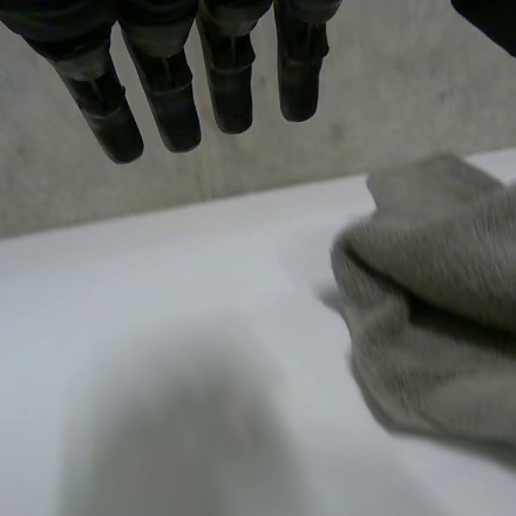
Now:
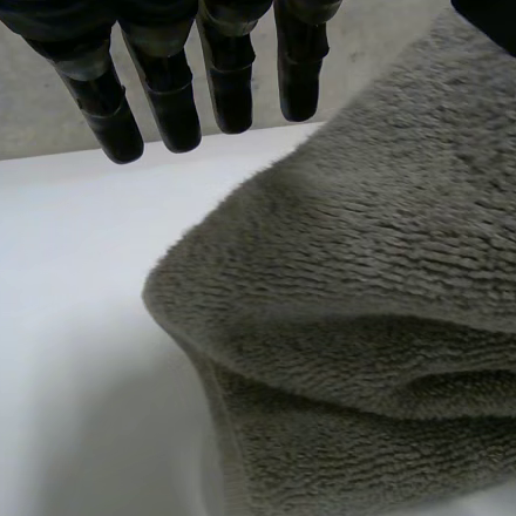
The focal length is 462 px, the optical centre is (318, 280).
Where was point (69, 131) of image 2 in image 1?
[158, 190]
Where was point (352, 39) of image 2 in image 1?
[440, 79]
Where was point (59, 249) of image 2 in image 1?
[160, 326]
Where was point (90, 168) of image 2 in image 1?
[181, 228]
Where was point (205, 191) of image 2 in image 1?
[304, 251]
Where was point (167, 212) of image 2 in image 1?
[268, 278]
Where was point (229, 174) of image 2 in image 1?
[325, 230]
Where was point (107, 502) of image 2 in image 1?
out of view
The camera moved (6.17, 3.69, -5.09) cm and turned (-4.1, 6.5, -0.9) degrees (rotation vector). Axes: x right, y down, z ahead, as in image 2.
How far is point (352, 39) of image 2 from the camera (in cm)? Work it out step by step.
In image 1: (440, 79)
Lens distortion: small
Corrected for the turn = (440, 79) rotated by (4.1, -6.5, 0.9) degrees = (392, 45)
Parallax in x = 392 − 352 = 40 px
Pixels from centre = 392 − 318 = 74 px
Depth = (focal length × move right − pixels from centre × move ahead) / parallax = (462 × 6.17 − 74 × (-5.09)) / 40 = (2850.54 − (-376.66)) / 40 = 3227.2 / 40 = 80.7 cm
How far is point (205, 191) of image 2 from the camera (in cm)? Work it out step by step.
In image 1: (304, 251)
Lens distortion: small
Corrected for the turn = (304, 251) rotated by (4.1, -6.5, 0.9) degrees = (252, 216)
Parallax in x = 252 − 205 = 47 px
Pixels from centre = 252 − 318 = -66 px
Depth = (focal length × move right − pixels from centre × move ahead) / parallax = (462 × 6.17 − (-66) × (-5.09)) / 47 = (2850.54 − 335.94) / 47 = 2514.6 / 47 = 53.5 cm
